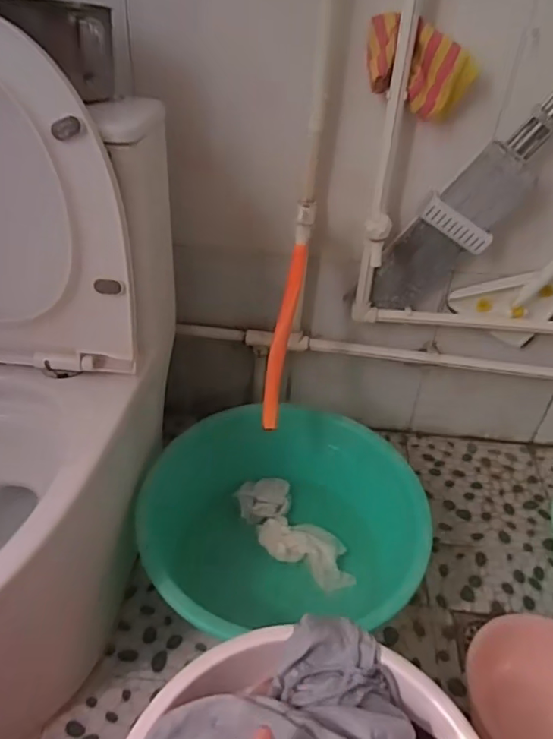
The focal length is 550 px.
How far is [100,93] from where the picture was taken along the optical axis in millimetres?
693

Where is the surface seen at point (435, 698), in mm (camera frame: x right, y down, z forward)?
(144, 299, 501)

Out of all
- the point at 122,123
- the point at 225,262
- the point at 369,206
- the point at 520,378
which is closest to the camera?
the point at 122,123

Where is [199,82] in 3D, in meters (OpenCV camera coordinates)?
(-0.120, -0.446, 0.855)

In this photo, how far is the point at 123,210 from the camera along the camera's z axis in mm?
688

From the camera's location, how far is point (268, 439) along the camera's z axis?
1061mm

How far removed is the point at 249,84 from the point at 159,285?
335 mm

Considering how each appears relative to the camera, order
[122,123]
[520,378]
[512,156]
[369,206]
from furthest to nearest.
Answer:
[520,378], [369,206], [512,156], [122,123]

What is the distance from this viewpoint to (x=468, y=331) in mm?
1045

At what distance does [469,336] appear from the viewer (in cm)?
105.3

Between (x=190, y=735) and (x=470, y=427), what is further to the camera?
(x=470, y=427)

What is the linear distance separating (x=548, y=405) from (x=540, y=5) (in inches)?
28.50

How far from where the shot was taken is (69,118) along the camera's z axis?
0.623m

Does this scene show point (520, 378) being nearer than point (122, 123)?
No

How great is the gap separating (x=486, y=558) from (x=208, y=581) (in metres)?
0.509

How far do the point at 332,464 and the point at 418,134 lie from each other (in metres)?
0.584

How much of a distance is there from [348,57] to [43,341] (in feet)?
1.935

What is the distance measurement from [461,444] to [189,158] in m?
0.808

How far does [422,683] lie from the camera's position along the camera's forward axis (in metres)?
0.511

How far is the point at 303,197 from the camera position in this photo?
2.958ft

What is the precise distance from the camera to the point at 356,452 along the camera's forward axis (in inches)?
39.40

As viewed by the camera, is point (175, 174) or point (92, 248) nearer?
point (92, 248)

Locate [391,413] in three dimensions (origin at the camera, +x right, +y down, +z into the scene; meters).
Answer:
(0.250, 0.096, 1.196)
